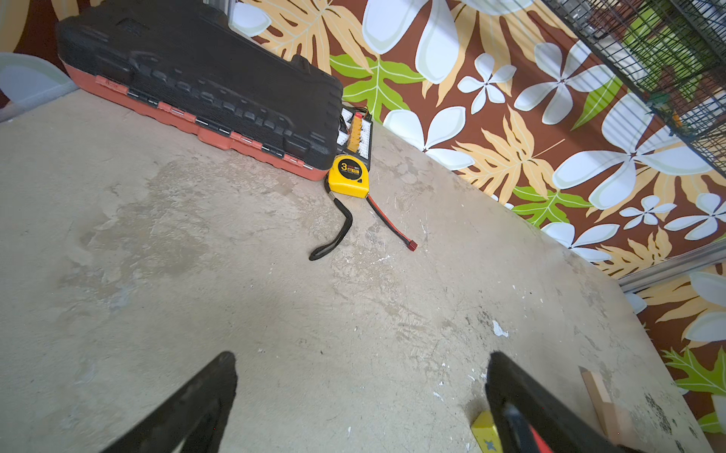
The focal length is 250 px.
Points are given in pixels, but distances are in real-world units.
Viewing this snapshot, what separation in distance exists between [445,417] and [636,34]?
0.584 m

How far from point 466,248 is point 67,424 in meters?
0.460

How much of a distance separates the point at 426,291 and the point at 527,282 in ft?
0.873

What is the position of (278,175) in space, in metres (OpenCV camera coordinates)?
(-0.105, -0.057, 0.321)

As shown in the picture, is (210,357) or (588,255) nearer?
(210,357)

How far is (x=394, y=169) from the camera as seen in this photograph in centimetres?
46.2

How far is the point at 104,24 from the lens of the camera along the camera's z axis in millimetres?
238

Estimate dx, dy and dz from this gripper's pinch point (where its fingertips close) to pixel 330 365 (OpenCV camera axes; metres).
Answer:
(-0.027, 0.070, 0.137)

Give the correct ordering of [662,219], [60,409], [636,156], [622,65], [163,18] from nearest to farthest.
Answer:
[60,409] → [163,18] → [622,65] → [636,156] → [662,219]

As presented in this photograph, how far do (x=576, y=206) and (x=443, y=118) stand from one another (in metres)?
0.402

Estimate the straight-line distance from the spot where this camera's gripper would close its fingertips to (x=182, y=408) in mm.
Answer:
54

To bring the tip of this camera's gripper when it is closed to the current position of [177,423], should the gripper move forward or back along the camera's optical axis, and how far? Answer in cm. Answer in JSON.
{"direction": "back", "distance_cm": 2.8}

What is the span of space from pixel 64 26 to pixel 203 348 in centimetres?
28.4

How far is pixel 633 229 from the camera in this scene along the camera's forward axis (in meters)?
0.640

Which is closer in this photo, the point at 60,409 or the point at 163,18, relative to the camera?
the point at 60,409

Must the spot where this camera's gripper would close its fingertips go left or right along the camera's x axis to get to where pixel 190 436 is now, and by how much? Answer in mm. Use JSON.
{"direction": "left", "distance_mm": 51}

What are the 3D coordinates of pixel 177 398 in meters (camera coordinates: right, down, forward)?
(-0.051, 0.045, 0.070)

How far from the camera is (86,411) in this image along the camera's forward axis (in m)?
0.151

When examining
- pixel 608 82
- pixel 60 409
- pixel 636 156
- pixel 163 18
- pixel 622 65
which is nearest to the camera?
pixel 60 409

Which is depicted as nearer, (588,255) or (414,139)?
(414,139)

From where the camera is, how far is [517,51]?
1.463 ft

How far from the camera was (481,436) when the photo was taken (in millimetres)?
255

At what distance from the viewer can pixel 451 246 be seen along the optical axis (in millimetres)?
421

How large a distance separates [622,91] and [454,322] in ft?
1.661

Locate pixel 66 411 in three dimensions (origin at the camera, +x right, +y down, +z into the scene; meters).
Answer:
(-0.171, 0.102, 0.147)

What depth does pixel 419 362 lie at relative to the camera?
276mm

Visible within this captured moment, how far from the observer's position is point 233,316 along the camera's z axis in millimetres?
215
